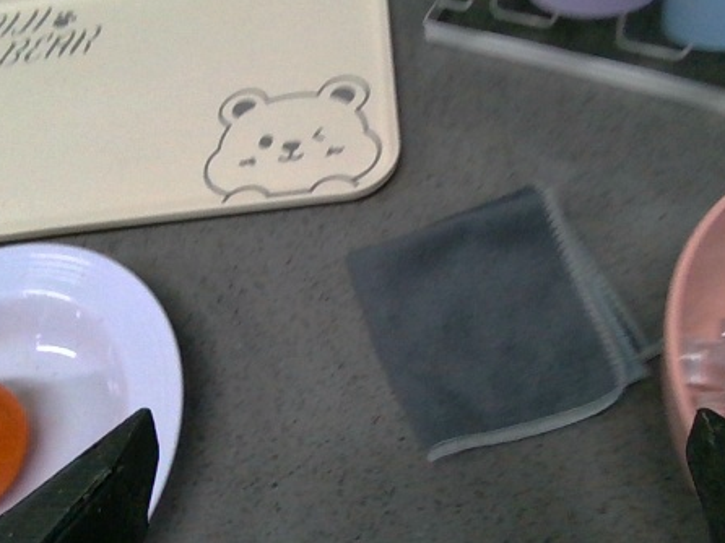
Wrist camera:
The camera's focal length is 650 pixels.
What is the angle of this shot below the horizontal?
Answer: About 57°.
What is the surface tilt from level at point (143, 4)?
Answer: About 1°.
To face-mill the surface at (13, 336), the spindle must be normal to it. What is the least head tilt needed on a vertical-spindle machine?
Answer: About 38°.
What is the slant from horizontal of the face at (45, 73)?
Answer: About 0°.
